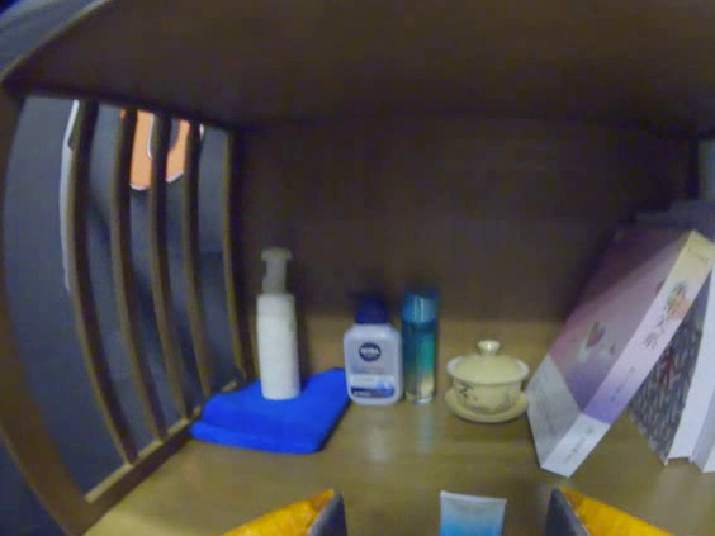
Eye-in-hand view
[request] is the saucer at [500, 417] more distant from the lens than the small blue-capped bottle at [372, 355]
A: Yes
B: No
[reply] B
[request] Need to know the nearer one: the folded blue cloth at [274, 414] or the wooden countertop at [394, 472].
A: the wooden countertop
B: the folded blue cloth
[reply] A
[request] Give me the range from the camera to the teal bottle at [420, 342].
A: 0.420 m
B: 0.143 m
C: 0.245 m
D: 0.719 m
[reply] A
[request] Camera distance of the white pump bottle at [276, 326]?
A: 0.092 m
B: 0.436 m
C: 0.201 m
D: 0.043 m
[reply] B
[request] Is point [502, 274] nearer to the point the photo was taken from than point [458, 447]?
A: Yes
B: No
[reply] B
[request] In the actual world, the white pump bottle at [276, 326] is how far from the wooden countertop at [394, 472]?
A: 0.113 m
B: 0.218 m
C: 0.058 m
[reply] B
